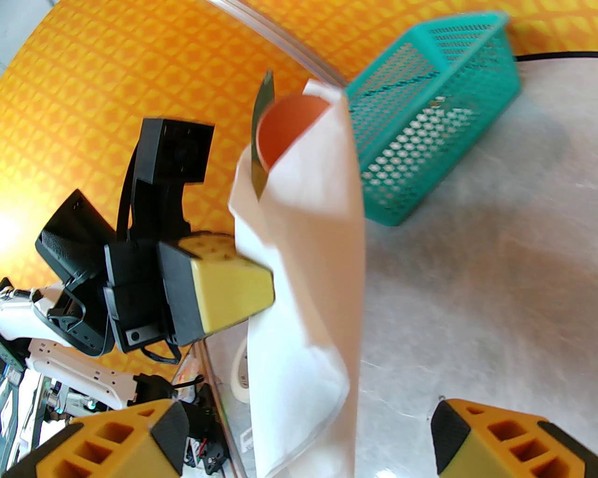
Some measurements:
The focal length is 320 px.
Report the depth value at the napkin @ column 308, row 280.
Roughly 0.125 m from the viewpoint.

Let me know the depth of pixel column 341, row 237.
About 0.132 m.

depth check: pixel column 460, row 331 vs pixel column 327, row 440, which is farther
Pixel column 460, row 331, I'd say.

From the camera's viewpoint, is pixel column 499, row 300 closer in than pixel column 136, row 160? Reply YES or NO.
NO

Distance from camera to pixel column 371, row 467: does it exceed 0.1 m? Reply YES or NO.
YES

